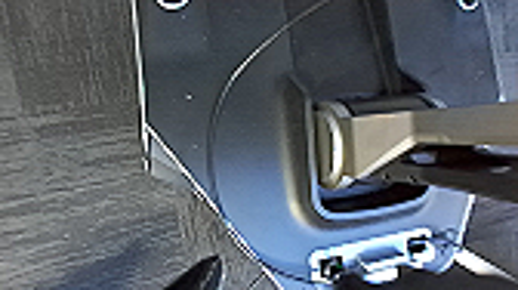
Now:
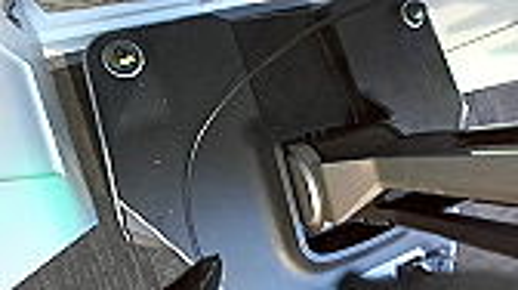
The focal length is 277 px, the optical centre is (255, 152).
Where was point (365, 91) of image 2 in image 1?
[404, 64]
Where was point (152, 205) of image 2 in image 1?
[178, 137]
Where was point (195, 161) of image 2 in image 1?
[224, 103]
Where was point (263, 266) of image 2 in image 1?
[274, 215]
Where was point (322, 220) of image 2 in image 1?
[341, 174]
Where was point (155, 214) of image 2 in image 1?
[180, 146]
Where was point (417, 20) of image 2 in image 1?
[472, 2]
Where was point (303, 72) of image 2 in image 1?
[343, 37]
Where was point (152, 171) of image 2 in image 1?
[182, 104]
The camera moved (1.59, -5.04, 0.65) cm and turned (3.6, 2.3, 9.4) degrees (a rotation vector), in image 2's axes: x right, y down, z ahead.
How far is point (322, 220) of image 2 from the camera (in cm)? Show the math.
Match in image 1: (341, 174)
Lens distortion: small
Corrected for the turn = (341, 174) rotated by (-3.6, -2.3, -9.4) degrees = (333, 178)
Shift in y = 178 − 220 = -42 px
Pixels from centre = 178 − 152 = 26 px
Depth = (focal length × move down − pixels from centre × move ahead) ÷ shift = (277 × (-5.04) − 26 × 0.65) ÷ (-42) = (-1396.08 − 16.9) ÷ (-42) = -1412.98 ÷ (-42) = 33.6 cm
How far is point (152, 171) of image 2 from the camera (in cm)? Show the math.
Match in image 1: (182, 104)
Lens distortion: small
Corrected for the turn = (182, 104) rotated by (-3.6, -2.3, -9.4) degrees = (165, 135)
Shift in y = 135 − 171 = -36 px
Pixels from centre = 135 − 152 = -17 px
Depth = (focal length × move down − pixels from centre × move ahead) ÷ shift = (277 × (-5.04) − (-17) × 0.65) ÷ (-36) = (-1396.08 − (-11.05)) ÷ (-36) = -1385.03 ÷ (-36) = 38.5 cm
